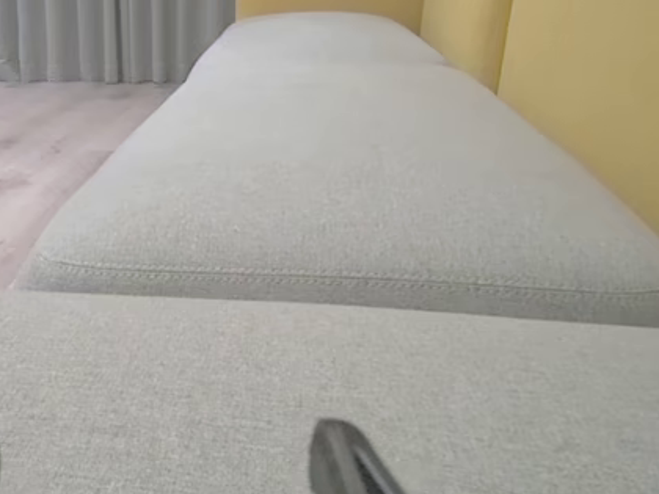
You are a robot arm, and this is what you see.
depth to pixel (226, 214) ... 674 mm.
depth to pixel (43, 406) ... 301 mm.
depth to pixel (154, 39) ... 3722 mm.
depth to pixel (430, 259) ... 634 mm.
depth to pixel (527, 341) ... 433 mm.
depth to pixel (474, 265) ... 632 mm.
